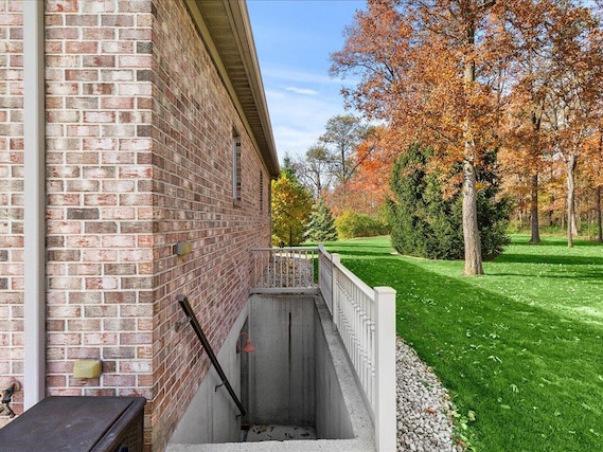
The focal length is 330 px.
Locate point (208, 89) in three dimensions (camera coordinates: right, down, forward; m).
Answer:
(-1.01, -1.47, 3.49)

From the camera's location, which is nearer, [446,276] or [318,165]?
[446,276]

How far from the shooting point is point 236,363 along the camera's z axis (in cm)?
537

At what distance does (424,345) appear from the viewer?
5059 mm

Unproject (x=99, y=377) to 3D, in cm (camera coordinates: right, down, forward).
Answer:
(-124, 93, 196)

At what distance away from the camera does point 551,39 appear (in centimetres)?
972

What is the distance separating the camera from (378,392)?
2278 mm

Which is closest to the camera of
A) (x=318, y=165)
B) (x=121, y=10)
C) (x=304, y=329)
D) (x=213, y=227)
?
(x=121, y=10)

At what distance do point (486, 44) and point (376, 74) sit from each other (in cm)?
653

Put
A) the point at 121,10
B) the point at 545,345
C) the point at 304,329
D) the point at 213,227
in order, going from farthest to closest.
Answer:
the point at 304,329, the point at 545,345, the point at 213,227, the point at 121,10

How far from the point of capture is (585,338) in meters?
5.33

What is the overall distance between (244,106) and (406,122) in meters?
5.66

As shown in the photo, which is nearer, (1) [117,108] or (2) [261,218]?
(1) [117,108]

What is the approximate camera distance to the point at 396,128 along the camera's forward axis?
10.4 meters

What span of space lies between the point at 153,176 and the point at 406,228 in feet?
50.0

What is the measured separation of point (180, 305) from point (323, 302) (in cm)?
399

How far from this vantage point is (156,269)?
2.06 meters

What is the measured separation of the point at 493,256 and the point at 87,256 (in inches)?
624

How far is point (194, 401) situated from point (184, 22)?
3257 mm

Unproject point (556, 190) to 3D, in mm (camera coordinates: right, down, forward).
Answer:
(19250, -2714, 25234)

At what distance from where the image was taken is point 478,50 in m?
9.49

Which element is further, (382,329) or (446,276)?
(446,276)

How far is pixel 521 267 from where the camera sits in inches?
487
